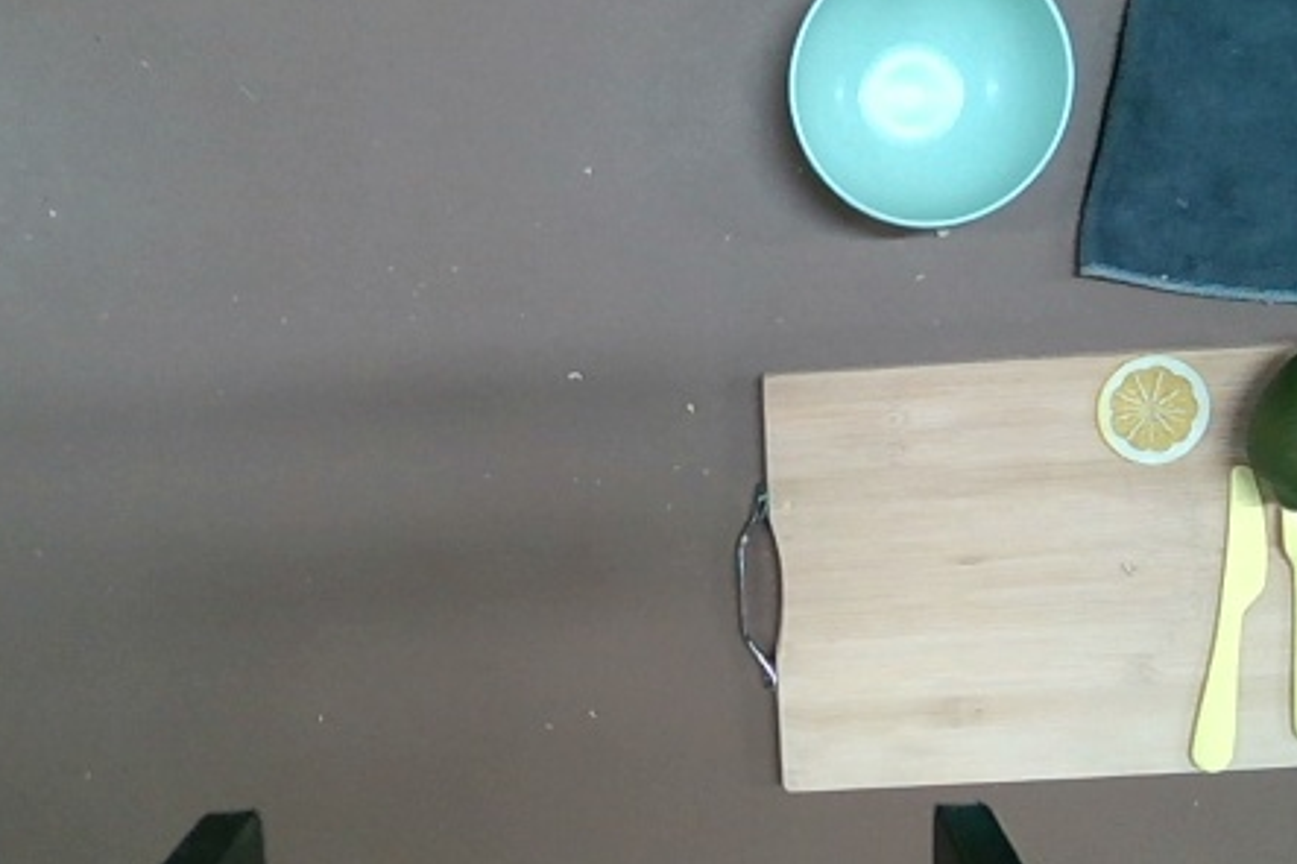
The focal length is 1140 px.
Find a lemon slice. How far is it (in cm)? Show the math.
Position in the image: (1155, 399)
Endpoints: (1114, 449), (1192, 370)
Size in the image = √((1192 - 1114)² + (449 - 370)²) = 111 px
Physical size ≈ 5.7 cm
Distance = focal length · physical size / size in the image = 1140 · 5.7 / 111 = 58.5 cm
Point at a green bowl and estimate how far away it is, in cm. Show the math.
Position in the image: (935, 57)
Endpoints: (791, 82), (1073, 82)
Size in the image = 1073 - 791 = 282 px
Physical size ≈ 13.4 cm
Distance = focal length · physical size / size in the image = 1140 · 13.4 / 282 = 54.2 cm
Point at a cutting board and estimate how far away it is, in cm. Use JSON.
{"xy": [999, 584], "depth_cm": 61.6}
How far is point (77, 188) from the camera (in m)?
0.601
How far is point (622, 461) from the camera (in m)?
0.618
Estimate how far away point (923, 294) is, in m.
0.600
